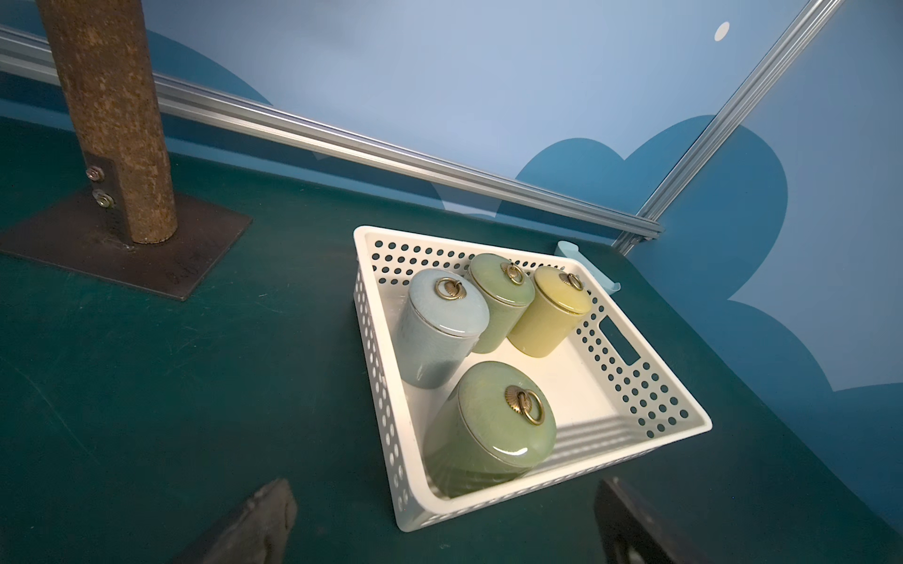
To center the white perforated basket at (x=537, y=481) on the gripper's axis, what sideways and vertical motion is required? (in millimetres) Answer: Right by 59 millimetres and down by 98 millimetres
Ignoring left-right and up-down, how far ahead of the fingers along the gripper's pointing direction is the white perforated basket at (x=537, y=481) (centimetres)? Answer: Approx. 7.1 centimetres
